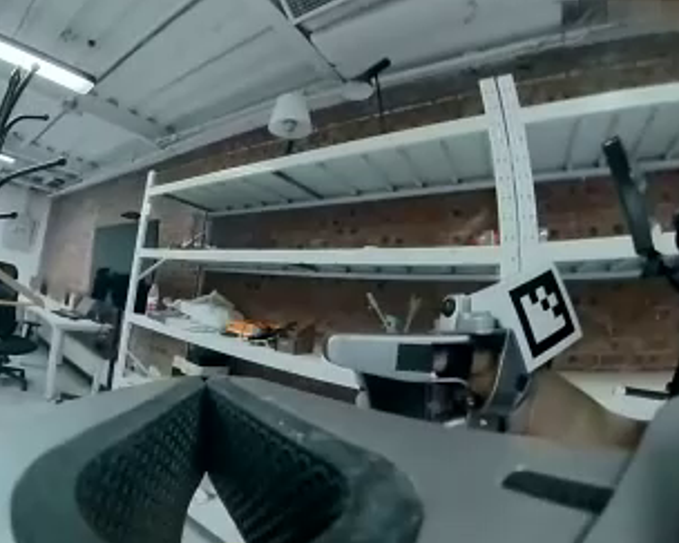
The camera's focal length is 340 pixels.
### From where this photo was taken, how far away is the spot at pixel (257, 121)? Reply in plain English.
The camera is 2.47 metres from the spot at pixel (257, 121).

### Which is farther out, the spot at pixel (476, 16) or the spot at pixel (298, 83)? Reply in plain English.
The spot at pixel (298, 83) is more distant.

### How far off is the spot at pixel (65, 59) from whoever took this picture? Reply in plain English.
1.66 metres from the camera.

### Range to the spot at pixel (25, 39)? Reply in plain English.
Roughly 1.33 metres.

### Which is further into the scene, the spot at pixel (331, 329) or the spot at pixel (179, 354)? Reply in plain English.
Probably the spot at pixel (179, 354).

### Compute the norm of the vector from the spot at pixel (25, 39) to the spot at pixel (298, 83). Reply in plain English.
Approximately 2.18 metres.

